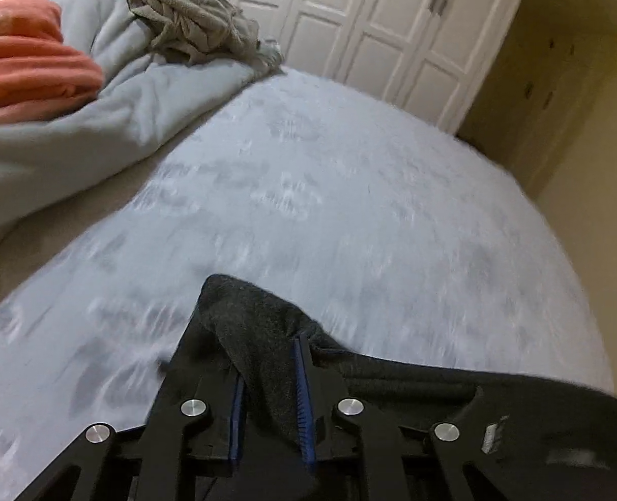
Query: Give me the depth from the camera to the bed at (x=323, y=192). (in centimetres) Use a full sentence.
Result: The range from the camera to the bed at (x=323, y=192) is 53.8 cm.
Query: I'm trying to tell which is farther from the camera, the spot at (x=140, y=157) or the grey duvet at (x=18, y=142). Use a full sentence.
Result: Measured from the camera, the farther of the spot at (x=140, y=157) and the grey duvet at (x=18, y=142) is the spot at (x=140, y=157).
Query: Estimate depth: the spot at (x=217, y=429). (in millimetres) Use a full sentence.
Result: The spot at (x=217, y=429) has a depth from the camera of 64 mm.
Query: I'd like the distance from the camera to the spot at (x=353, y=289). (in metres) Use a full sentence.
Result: The spot at (x=353, y=289) has a depth from the camera of 0.396 m.
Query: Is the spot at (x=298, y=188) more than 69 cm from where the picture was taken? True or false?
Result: False
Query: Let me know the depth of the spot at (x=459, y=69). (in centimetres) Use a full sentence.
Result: The estimated depth of the spot at (x=459, y=69) from the camera is 160.7 cm.
